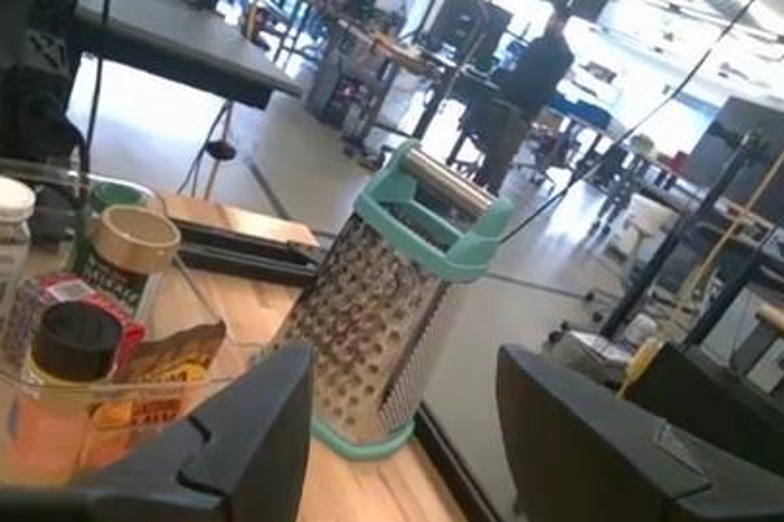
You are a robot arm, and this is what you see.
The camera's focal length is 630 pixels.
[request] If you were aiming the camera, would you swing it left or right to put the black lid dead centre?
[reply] Left
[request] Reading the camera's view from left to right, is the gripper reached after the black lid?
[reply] Yes
